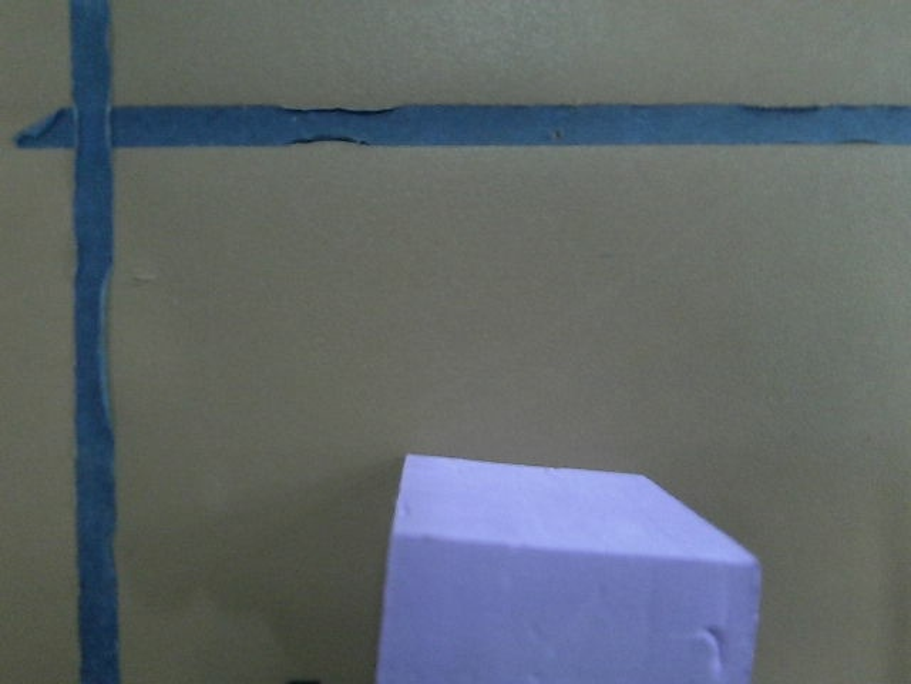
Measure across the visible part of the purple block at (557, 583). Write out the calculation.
Physical size ≈ 5.9 cm
Opposite edges: (388, 568), (758, 602)
Size in the image = √((758 - 388)² + (602 - 568)²) = 372 px
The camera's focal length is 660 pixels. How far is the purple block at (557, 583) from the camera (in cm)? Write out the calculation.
Distance = focal length × physical size / size in the image = 660 × 5.9 / 372 = 10.5 cm
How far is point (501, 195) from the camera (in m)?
0.164
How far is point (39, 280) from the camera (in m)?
0.161
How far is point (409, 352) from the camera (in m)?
0.164
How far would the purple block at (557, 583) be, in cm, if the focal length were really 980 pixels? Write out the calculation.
Distance = focal length × physical size / size in the image = 980 × 5.9 / 372 = 15.5 cm
